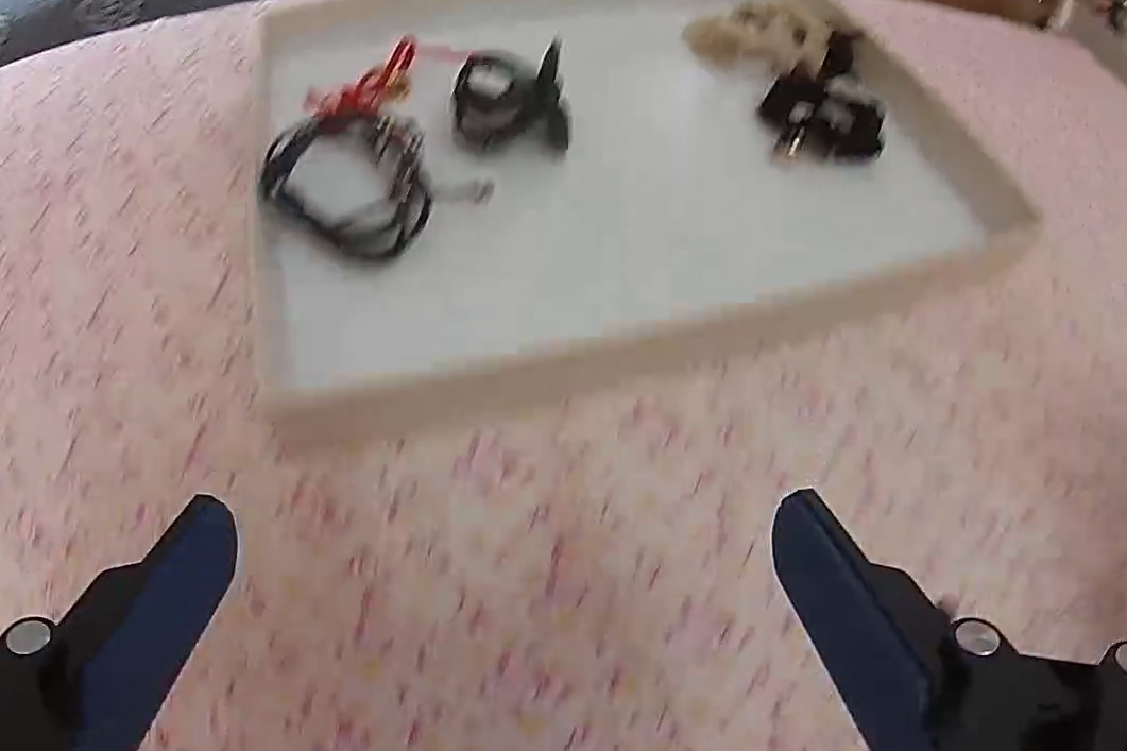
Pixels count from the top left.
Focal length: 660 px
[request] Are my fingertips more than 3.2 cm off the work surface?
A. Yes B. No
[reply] A.
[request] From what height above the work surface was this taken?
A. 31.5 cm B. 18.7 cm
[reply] B.
